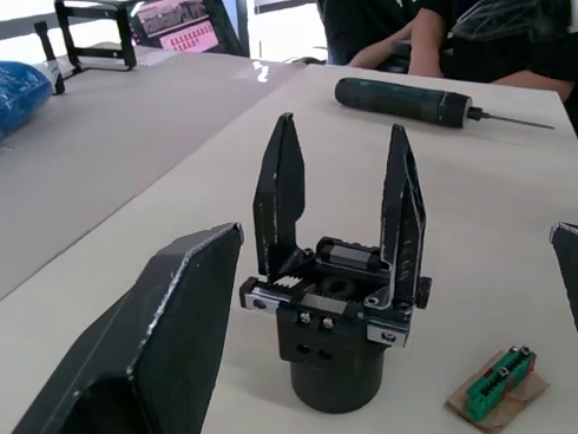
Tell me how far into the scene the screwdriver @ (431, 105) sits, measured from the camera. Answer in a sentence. The screwdriver @ (431, 105) sits about 56 centimeters away.
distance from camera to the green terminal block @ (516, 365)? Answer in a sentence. Its depth is about 24 centimeters.
